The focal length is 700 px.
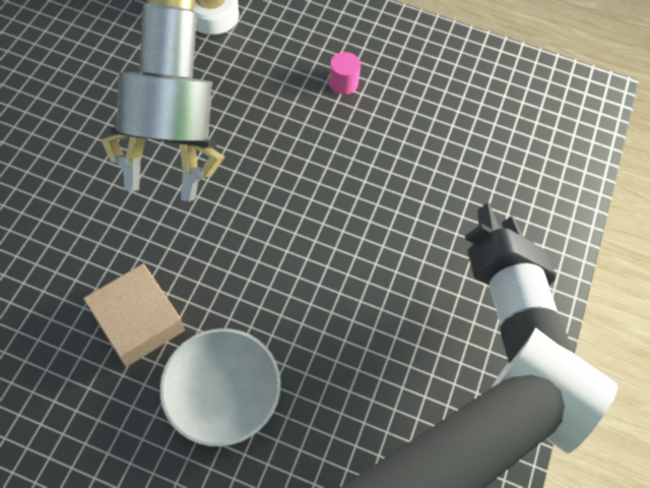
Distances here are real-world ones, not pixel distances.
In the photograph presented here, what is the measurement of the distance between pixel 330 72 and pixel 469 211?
261 millimetres

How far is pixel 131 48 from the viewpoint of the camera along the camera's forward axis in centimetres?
95.1

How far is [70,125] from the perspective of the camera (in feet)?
2.912

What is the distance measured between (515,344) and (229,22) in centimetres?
59.5

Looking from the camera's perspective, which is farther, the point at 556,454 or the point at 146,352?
the point at 556,454

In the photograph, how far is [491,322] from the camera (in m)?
0.796

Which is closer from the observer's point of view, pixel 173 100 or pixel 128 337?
pixel 173 100

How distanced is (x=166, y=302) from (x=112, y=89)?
33.4cm

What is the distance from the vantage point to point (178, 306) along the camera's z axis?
0.784m

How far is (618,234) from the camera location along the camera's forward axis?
194.1 cm

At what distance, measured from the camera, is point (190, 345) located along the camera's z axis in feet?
2.425

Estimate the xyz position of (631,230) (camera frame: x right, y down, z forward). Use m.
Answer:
(0.859, -0.038, 1.949)

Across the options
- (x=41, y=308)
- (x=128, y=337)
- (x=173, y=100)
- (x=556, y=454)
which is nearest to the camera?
(x=173, y=100)

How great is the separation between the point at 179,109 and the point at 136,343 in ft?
0.842

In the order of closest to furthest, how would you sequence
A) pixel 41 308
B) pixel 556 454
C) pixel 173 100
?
pixel 173 100
pixel 41 308
pixel 556 454

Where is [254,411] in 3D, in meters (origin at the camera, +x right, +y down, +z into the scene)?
(-0.074, 0.175, 0.727)

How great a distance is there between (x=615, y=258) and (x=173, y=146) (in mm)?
1433

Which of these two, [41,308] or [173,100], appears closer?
[173,100]

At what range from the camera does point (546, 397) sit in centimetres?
58.6

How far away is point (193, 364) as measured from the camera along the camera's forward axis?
0.745 meters

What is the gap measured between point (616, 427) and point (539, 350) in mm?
1249

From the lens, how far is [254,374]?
747 millimetres

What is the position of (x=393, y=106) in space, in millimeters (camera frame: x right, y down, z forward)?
(92, -184, 931)
